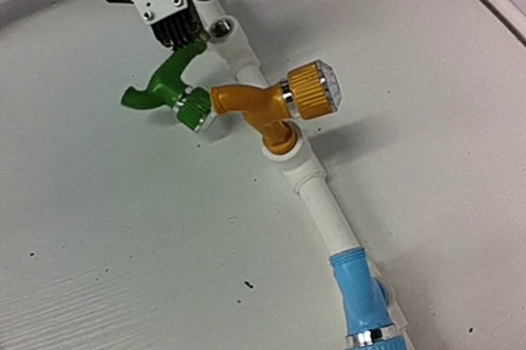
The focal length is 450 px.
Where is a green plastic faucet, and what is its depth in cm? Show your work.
Position in the image: (166, 91)
Opposite edges: (159, 67), (203, 124)
Span in the image = √((203 - 159)² + (124 - 67)²) = 72 px
True span ≈ 6.9 cm
Depth = focal length × true span / span in the image = 450 × 6.9 / 72 = 43.1 cm
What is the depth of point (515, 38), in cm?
48.5
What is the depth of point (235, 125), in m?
0.45
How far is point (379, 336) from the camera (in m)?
0.22
